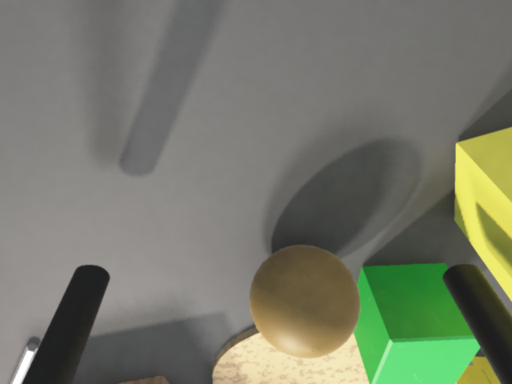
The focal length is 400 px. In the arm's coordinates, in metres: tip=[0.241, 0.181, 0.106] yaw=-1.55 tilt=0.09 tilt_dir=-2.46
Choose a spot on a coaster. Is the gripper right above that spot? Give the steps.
Coaster: pixel (282, 369)
Going straight down, the gripper lands at: (265, 220)
Gap right in the picture ≈ 0.012 m
Gap up in the picture ≈ -0.102 m
Picture right, in the arm's axes = (cos(yaw), sin(yaw)) = (cos(-1.55), sin(-1.55)) = (0.021, -1.000)
Picture up, in the arm's axes = (-sin(yaw), cos(yaw)) = (1.000, 0.021)
Move = gap right * picture right + gap up * picture up = 0.012 * (0.021, -1.000) + (-0.102) * (1.000, 0.021) = (-0.102, -0.014) m
Target = tip + move = (0.241, 0.181) + (-0.102, -0.014) = (0.139, 0.167) m
Length of the move = sqrt((-0.102)^2 + (-0.014)^2) = 0.103 m
Lined up (within 0.02 m)? 0.103 >= 0.02, so no
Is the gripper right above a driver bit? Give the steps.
Driver bit: pixel (24, 363)
Going straight down, the gripper lands at: (265, 220)
Gap right in the picture ≈ -0.116 m
Gap up in the picture ≈ -0.084 m
Picture right, in the arm's axes = (cos(yaw), sin(yaw)) = (cos(-1.55), sin(-1.55)) = (0.021, -1.000)
Picture up, in the arm's axes = (-sin(yaw), cos(yaw)) = (1.000, 0.021)
Move = gap right * picture right + gap up * picture up = -0.116 * (0.021, -1.000) + (-0.084) * (1.000, 0.021) = (-0.086, 0.114) m
Target = tip + move = (0.241, 0.181) + (-0.086, 0.114) = (0.155, 0.295) m
Length of the move = sqrt((-0.086)^2 + 0.114^2) = 0.143 m
Lined up (within 0.02 m)? 0.143 >= 0.02, so no
